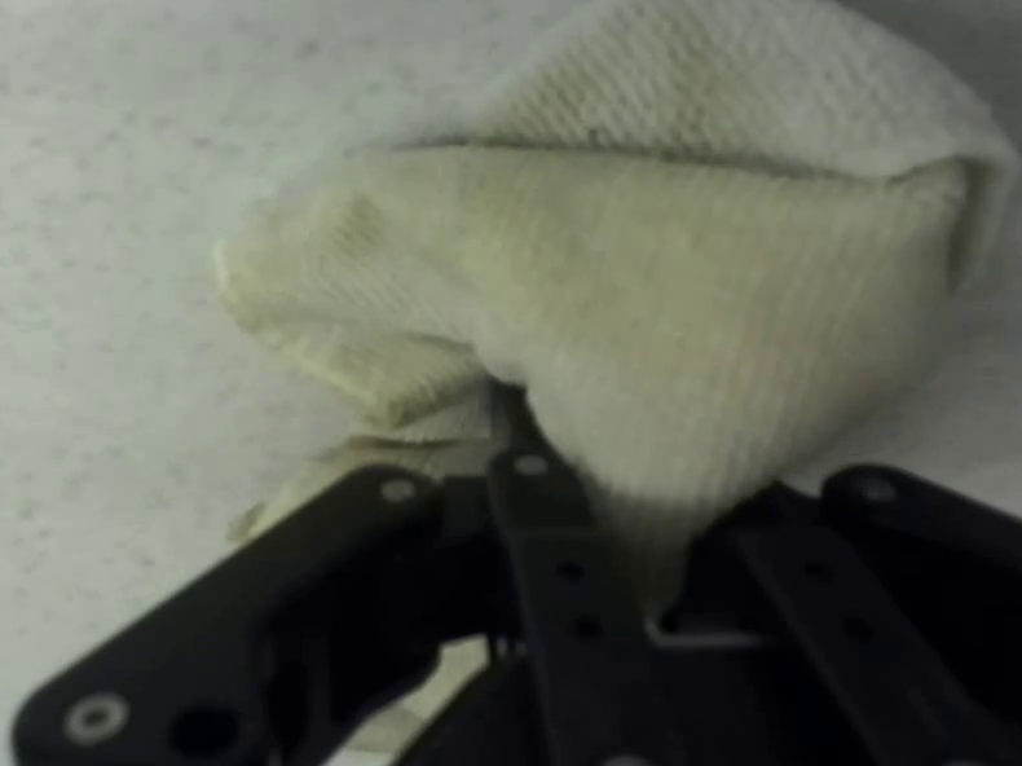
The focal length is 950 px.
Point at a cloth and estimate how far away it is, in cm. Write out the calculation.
Position in the image: (678, 243)
Endpoints: (476, 104), (734, 503)
Span in pixels = √((734 − 476)² + (503 − 104)²) = 475 px
True span ≈ 6.8 cm
Depth = focal length × true span / span in pixels = 950 × 6.8 / 475 = 13.6 cm
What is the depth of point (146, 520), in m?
0.208
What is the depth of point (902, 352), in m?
0.130
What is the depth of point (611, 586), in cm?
9.6
